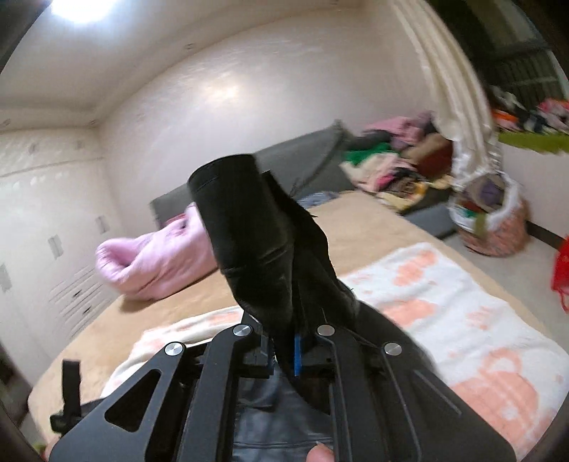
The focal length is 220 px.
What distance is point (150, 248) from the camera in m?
0.983

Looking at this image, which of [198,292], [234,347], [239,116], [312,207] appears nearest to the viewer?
[234,347]

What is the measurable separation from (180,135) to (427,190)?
94.21 inches

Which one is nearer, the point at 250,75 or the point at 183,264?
the point at 183,264

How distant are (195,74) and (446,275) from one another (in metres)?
2.755

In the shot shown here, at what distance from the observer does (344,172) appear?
1818 millimetres

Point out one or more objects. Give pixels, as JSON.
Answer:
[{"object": "red bag", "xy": [561, 269]}]

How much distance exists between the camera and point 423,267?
0.489 m

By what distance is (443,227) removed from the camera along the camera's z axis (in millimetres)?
1236

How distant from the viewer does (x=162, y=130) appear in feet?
6.668

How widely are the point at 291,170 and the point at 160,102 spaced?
71.49 inches

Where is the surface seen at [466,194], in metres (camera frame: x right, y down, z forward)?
(1.156, -0.252, 1.004)

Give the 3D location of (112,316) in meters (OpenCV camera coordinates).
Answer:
(-1.049, 0.504, 0.962)

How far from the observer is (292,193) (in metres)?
1.916

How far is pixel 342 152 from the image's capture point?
5.878 ft

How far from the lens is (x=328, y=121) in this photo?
1.902 metres

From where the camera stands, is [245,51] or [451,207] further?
[245,51]

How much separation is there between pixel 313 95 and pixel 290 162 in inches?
30.65
